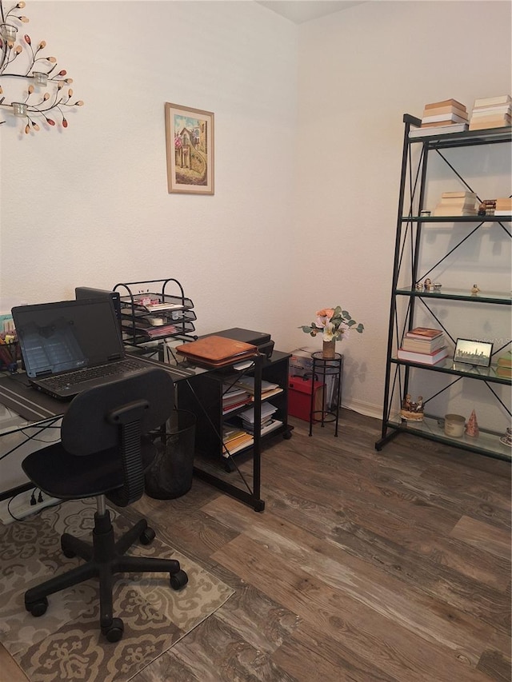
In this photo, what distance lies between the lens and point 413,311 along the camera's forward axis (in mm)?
3070

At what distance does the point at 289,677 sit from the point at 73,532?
44.5 inches

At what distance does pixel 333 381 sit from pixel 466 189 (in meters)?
1.48

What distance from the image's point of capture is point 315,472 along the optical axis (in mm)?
2635

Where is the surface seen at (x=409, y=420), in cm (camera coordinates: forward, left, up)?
(290, -95, -49)

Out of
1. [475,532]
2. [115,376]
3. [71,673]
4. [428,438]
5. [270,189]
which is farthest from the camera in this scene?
[270,189]

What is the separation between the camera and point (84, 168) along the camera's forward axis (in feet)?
7.32

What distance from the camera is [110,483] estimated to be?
4.98ft

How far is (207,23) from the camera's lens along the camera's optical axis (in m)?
2.65

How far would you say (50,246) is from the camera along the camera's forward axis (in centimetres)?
216

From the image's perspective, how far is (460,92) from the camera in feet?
8.87

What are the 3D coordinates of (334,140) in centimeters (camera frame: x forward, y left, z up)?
(327, -55, 141)

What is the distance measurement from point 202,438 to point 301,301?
1476mm

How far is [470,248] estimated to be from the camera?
2781 millimetres

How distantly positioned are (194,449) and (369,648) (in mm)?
1417

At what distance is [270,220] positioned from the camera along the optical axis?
3.39 meters

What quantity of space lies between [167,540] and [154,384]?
0.92 meters

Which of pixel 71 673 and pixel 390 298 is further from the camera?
pixel 390 298

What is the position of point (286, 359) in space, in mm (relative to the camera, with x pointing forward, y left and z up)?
(2941, -194, -116)

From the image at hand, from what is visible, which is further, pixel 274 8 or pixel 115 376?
pixel 274 8

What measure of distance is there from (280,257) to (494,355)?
1.63 m

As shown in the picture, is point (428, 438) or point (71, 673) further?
point (428, 438)

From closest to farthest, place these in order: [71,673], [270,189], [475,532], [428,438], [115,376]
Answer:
[71,673] → [115,376] → [475,532] → [428,438] → [270,189]
